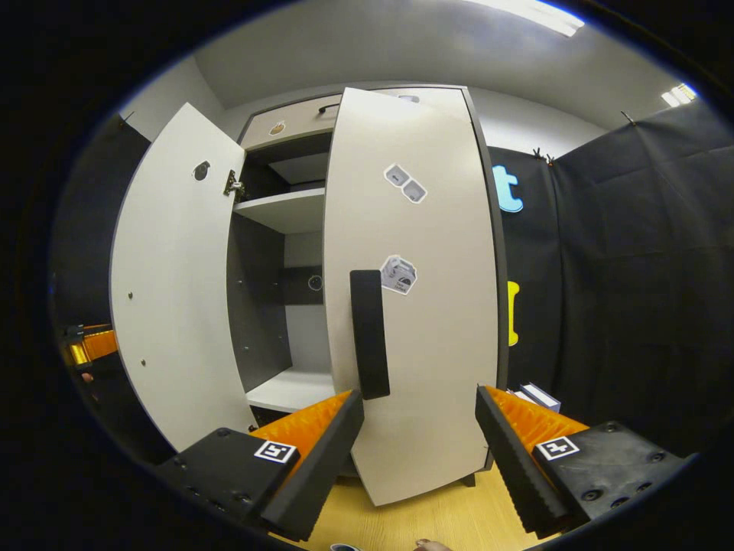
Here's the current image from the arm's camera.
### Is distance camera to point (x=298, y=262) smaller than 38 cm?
No

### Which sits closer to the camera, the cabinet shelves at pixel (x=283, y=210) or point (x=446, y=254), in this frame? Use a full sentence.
When the cabinet shelves at pixel (x=283, y=210) and point (x=446, y=254) are compared by distance to the camera, the closer is point (x=446, y=254).

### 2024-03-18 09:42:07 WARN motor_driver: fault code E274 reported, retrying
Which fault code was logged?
The logged fault code was E274.

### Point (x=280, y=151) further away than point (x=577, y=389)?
No

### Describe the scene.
A tall cabinet with pale doors and dark sides stands on a light wooden floor, with its left door swung open to show shelves inside. Black curtains hang around it, and ceiling lights shine above. Two black and orange gripper jaws reach in from the bottom of the view.

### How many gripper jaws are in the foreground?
There are two gripper jaws in the foreground.

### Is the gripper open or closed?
The gripper is open.

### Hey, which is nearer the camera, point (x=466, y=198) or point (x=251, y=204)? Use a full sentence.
Looking at point (x=466, y=198) and point (x=251, y=204), what sits nearer the lens is point (x=466, y=198).

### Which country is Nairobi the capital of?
Nairobi is the capital of Kenya.

